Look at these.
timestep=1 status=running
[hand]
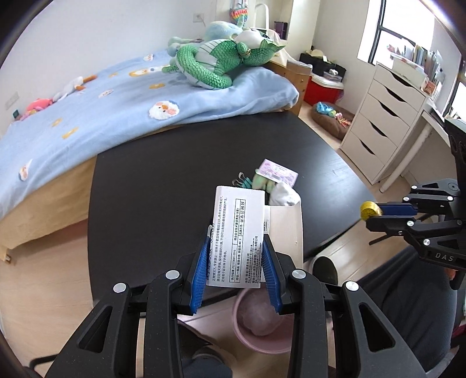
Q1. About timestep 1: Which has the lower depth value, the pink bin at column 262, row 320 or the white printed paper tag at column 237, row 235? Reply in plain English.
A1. From the camera's viewpoint, the closer of the pink bin at column 262, row 320 and the white printed paper tag at column 237, row 235 is the white printed paper tag.

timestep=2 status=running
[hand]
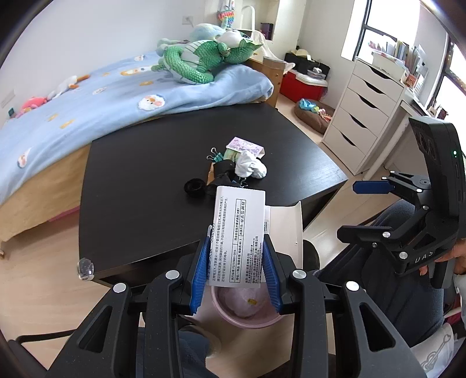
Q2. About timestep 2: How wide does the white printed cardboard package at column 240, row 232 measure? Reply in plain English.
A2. The true width of the white printed cardboard package at column 240, row 232 is 3.4cm.

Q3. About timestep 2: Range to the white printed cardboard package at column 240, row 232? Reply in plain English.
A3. The camera's distance to the white printed cardboard package at column 240, row 232 comes out to 11.0cm.

